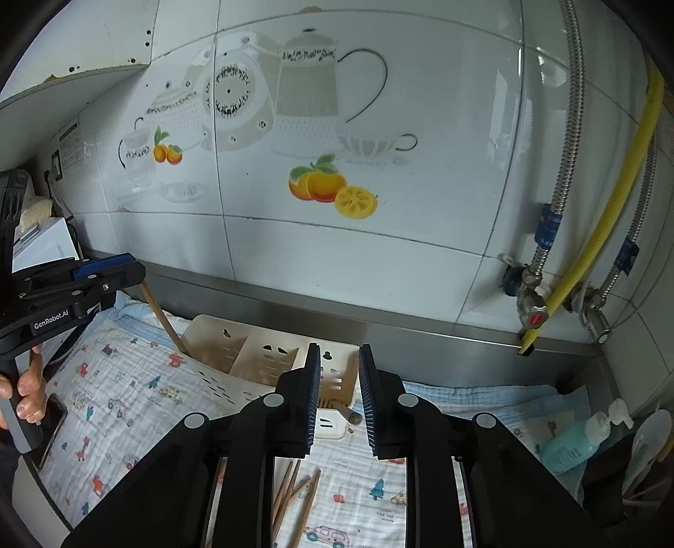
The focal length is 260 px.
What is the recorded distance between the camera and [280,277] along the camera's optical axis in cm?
35.5

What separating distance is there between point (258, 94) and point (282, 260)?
0.211 meters

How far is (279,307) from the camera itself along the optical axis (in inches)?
13.93

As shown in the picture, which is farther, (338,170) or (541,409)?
(541,409)

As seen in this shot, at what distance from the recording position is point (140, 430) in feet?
0.860

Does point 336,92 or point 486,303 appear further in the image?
point 486,303

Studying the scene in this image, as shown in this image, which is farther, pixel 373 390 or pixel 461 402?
pixel 461 402

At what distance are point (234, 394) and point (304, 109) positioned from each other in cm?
31.1

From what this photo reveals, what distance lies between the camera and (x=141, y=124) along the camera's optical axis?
0.245 m

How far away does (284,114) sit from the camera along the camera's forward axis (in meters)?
0.222

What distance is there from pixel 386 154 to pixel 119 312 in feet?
2.012

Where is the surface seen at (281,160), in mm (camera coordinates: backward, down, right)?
(-256, -138, -60)

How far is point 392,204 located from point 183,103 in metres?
0.294

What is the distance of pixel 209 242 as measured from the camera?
13.69 inches

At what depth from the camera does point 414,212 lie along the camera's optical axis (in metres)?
0.258

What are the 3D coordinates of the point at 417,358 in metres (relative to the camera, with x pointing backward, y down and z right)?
(-0.348, 0.102, 0.115)

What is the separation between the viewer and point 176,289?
39.8cm

